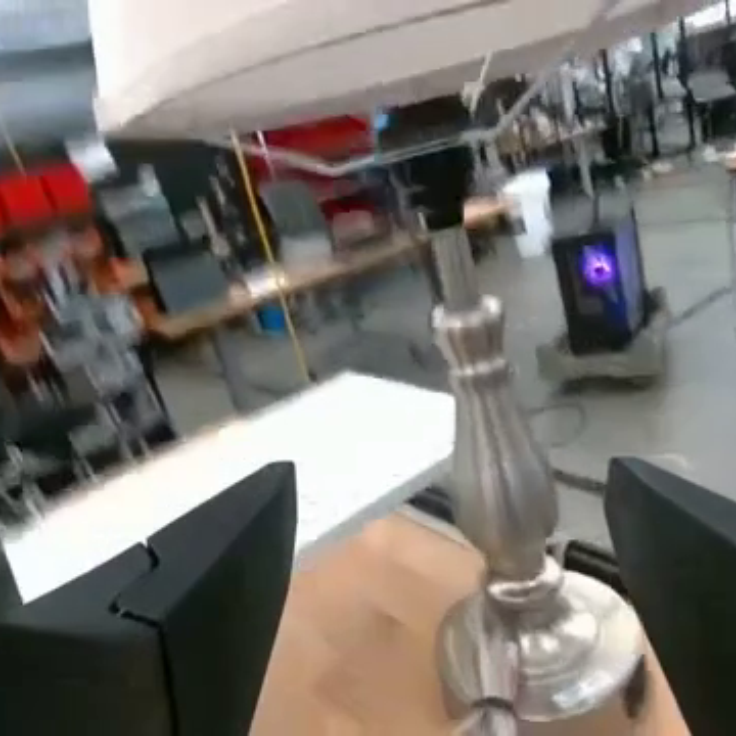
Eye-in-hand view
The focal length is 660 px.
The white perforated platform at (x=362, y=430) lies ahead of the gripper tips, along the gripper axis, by 355 millimeters.
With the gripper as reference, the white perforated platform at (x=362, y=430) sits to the left.
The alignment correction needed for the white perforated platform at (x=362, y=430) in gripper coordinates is 28 millimeters left and 160 millimeters down.
